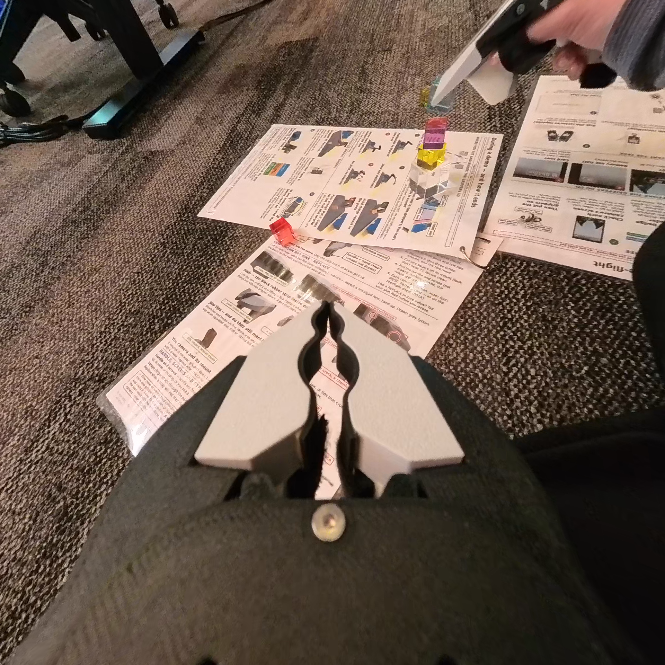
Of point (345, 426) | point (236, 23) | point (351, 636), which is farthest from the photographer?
point (236, 23)

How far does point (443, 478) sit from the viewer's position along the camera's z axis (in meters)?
0.061

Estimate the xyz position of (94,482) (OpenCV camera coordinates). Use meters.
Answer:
(-0.245, 0.155, 0.287)

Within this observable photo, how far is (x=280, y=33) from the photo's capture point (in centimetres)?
83.9

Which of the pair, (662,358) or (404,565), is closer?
(404,565)

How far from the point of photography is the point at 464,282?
0.327 metres

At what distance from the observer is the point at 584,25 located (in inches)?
8.51

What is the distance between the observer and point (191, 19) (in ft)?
3.594

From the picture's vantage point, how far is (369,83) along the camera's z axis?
1.958 ft

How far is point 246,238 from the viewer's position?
0.429m

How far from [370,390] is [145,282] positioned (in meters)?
0.455

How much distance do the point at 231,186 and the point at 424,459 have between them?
559mm

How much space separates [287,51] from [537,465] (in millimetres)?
1064

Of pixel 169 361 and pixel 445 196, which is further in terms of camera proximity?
pixel 445 196

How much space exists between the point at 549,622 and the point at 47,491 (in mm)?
431

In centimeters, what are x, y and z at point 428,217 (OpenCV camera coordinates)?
(13.1, -15.6, 37.8)

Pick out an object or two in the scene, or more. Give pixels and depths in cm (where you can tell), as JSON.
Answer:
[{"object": "yellow cube", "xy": [431, 157], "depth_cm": 35.7}, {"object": "larger clear cube", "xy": [427, 184]}, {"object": "pink cube", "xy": [436, 132], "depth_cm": 33.7}, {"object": "red cube", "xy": [284, 229], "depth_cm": 38.9}, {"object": "printed sheet", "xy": [223, 345], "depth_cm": 34.1}]

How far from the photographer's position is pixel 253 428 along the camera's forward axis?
0.071 m
